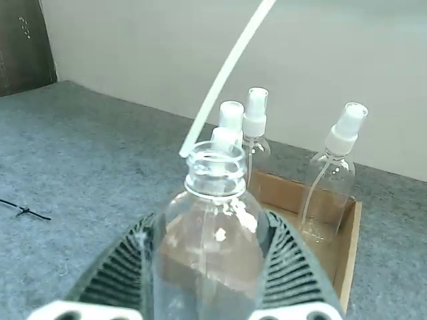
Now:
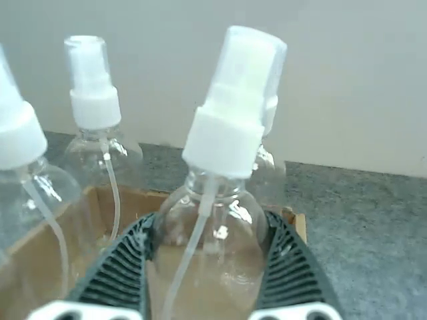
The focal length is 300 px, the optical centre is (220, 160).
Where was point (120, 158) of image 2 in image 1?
[259, 152]
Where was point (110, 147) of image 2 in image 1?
[254, 146]
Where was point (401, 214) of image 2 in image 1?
out of view
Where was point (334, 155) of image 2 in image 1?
[395, 164]
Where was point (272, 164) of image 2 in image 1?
[347, 168]
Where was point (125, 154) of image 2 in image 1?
[262, 150]
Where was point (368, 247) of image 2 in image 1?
[404, 232]
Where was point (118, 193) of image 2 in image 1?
[251, 170]
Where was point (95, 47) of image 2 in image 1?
[262, 97]
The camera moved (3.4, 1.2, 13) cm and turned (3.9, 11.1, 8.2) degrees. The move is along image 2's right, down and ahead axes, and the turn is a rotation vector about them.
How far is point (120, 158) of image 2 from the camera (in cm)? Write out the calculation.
Same point in image 1: (259, 152)
Lens distortion: small
Without the rotation = (259, 152) rotated by (-3.9, -11.1, -8.2) degrees = (201, 171)
Parallax in x = 201 − 120 = 81 px
Pixels from centre = 201 − 220 = -19 px
Depth = (focal length × move right − pixels from centre × move ahead) ÷ parallax = (300 × 3.4 − (-19) × 13) ÷ 81 = (1020 − (-247)) ÷ 81 = 1267 ÷ 81 = 15.6 cm
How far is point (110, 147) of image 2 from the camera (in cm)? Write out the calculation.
Same point in image 1: (254, 146)
Lens distortion: small
Without the rotation = (254, 146) rotated by (-3.9, -11.1, -8.2) degrees = (195, 166)
Parallax in x = 195 − 110 = 85 px
Pixels from centre = 195 − 220 = -25 px
Depth = (focal length × move right − pixels from centre × move ahead) ÷ parallax = (300 × 3.4 − (-25) × 13) ÷ 85 = (1020 − (-325)) ÷ 85 = 1345 ÷ 85 = 15.8 cm
